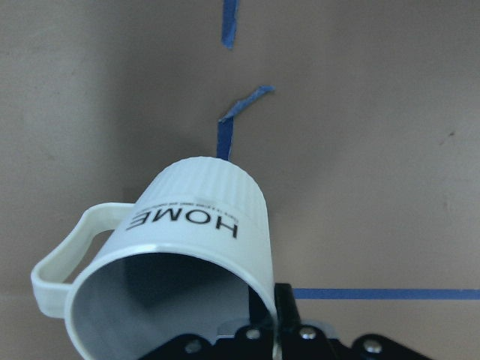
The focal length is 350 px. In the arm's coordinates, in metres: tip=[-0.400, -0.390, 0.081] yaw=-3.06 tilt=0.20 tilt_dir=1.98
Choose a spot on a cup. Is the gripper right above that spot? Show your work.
Cup: pixel (129, 296)
Where the gripper would land: (251, 223)
Offset right in the picture: about -0.067 m
Offset up in the picture: about -0.001 m
Picture right, in the arm's axes = (cos(yaw), sin(yaw)) = (cos(-3.06), sin(-3.06)) = (-0.997, -0.082)
Picture up, in the arm's axes = (-sin(yaw), cos(yaw)) = (0.082, -0.997)
Move = offset right * picture right + offset up * picture up = -0.067 * (-0.997, -0.082) + (-0.001) * (0.082, -0.997) = (0.067, 0.006) m
Goal = tip + move = (-0.400, -0.390) + (0.067, 0.006) = (-0.333, -0.384) m
Length of the move = sqrt(0.067^2 + 0.006^2) = 0.067 m
Lined up (within 0.02 m)? 0.067 >= 0.02, so no
